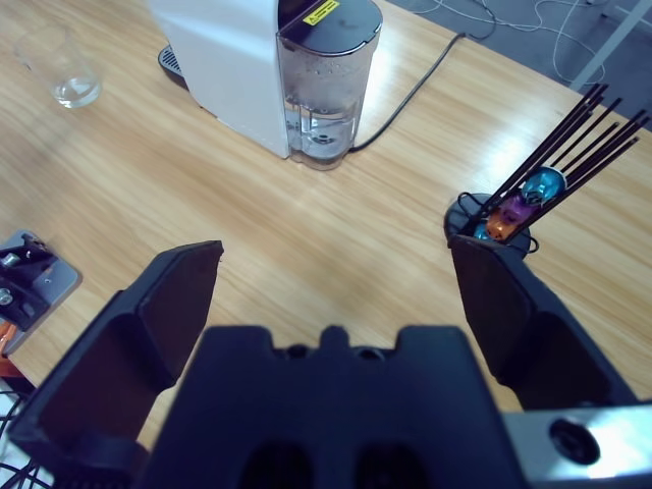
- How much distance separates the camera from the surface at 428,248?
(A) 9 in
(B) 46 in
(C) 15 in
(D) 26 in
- C
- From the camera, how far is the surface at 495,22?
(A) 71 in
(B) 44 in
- A
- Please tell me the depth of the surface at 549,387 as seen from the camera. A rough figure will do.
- 3 in.
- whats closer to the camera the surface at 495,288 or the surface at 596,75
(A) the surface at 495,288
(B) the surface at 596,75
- A
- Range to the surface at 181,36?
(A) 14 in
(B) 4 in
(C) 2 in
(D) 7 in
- A
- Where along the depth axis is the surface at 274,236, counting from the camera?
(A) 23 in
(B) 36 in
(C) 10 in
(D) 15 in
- D
